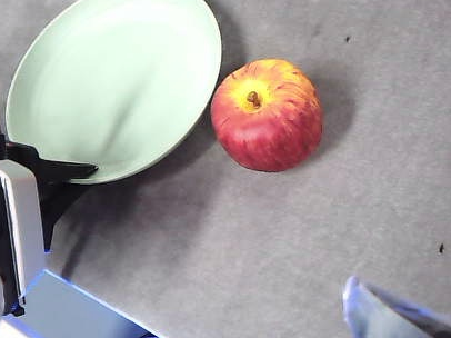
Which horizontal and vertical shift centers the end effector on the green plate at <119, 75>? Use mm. 52 mm to the left, 9 mm up.
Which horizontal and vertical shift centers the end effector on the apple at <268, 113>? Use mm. 57 mm to the right, 7 mm up.
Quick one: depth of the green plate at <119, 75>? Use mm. 452 mm.
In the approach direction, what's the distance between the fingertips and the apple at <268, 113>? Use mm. 192 mm.
